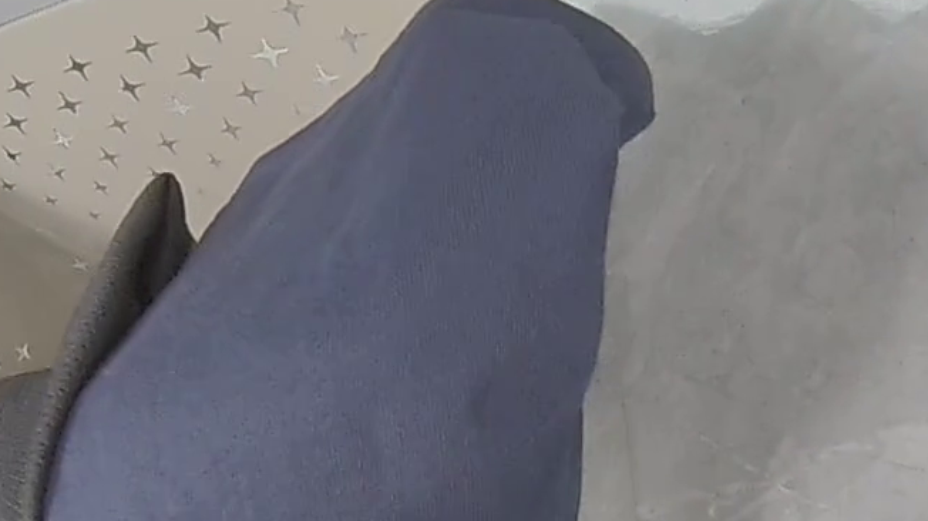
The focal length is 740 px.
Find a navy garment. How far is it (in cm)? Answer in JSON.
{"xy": [310, 514], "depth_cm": 11.1}
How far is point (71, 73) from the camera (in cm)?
34.7
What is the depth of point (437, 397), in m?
0.109
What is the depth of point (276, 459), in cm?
11.0
